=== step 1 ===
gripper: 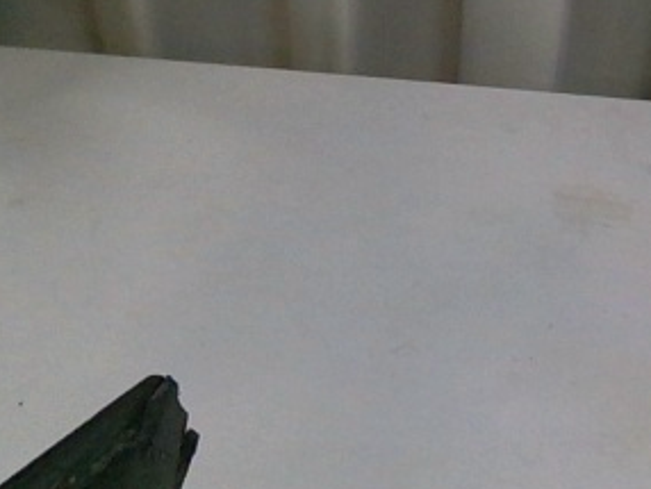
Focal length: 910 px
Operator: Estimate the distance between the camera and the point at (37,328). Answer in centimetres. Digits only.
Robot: 39.5
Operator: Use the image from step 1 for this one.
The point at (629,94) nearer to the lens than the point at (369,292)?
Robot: no
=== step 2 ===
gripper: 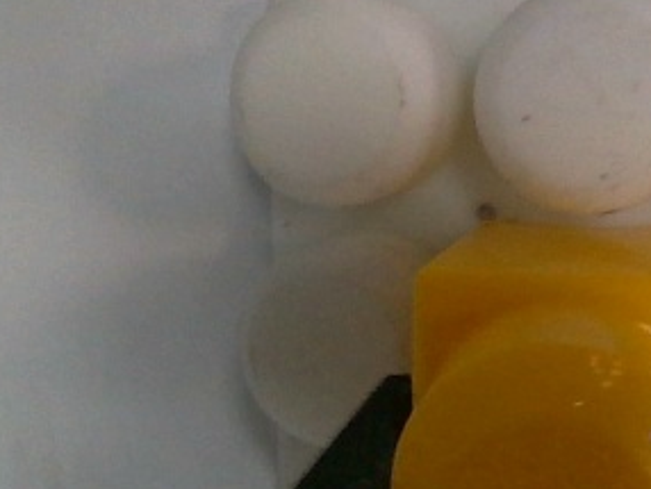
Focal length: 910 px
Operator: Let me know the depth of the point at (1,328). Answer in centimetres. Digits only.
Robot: 16.0
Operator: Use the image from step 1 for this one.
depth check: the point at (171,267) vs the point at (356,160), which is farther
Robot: point at (356,160)
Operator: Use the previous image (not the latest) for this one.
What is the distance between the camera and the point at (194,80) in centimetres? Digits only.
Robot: 60.0
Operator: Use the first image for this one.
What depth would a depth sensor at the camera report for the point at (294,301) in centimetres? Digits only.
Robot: 40.2
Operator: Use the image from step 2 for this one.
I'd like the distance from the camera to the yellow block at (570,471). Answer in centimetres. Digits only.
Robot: 7.0
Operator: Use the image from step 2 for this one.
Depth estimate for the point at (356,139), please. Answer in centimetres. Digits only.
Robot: 10.7
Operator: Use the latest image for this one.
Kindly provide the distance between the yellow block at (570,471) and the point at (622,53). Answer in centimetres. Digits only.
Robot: 4.6
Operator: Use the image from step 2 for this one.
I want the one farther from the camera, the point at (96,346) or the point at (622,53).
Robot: point at (96,346)
